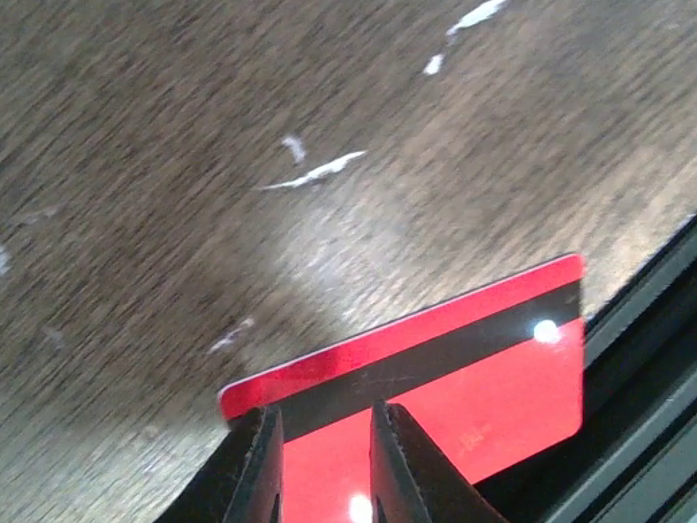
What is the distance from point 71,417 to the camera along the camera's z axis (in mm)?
89

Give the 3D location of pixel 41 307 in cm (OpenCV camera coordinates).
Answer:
(-4.8, 0.7, 8.1)

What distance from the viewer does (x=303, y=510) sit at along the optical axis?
118 mm

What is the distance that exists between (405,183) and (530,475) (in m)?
0.108

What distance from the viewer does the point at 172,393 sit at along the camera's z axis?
9.5 cm

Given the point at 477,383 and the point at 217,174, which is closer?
the point at 217,174

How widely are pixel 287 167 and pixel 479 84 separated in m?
0.039

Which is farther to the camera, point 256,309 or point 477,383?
point 477,383

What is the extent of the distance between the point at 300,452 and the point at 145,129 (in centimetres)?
7.2

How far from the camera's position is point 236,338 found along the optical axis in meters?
0.096

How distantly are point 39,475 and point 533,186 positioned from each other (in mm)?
109

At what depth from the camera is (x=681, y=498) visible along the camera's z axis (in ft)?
0.585

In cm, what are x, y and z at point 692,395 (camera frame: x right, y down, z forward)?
(10.0, 3.9, 15.8)

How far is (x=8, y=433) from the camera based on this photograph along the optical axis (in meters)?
0.086

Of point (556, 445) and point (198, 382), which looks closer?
point (198, 382)

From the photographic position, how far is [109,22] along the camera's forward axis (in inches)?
2.78

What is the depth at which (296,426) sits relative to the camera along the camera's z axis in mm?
109

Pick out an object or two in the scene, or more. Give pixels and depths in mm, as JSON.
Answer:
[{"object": "black rail", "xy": [682, 375], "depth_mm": 156}, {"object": "red card", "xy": [479, 360], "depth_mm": 122}]
